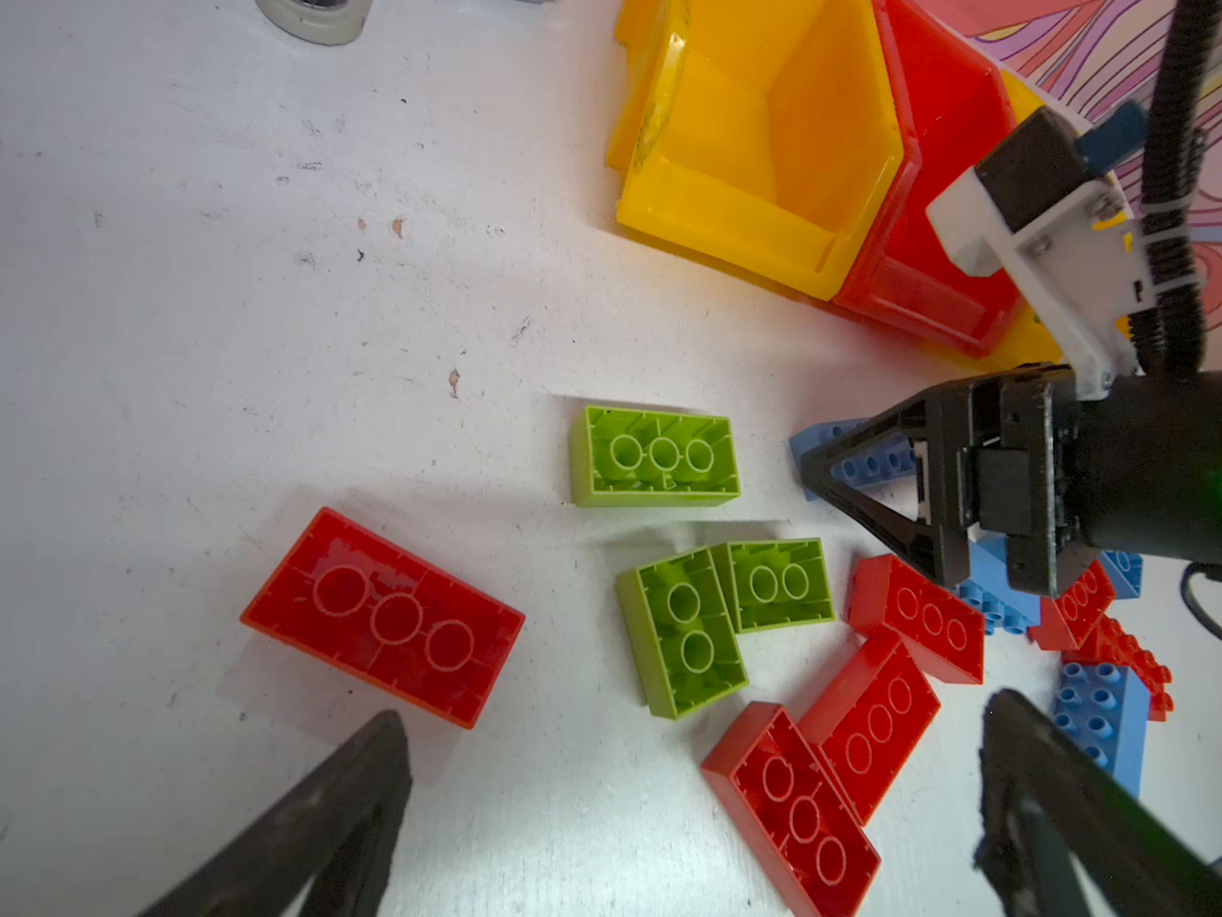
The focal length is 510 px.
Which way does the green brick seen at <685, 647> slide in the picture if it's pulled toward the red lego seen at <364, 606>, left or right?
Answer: left
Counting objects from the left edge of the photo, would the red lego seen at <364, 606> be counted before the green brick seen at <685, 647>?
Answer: yes
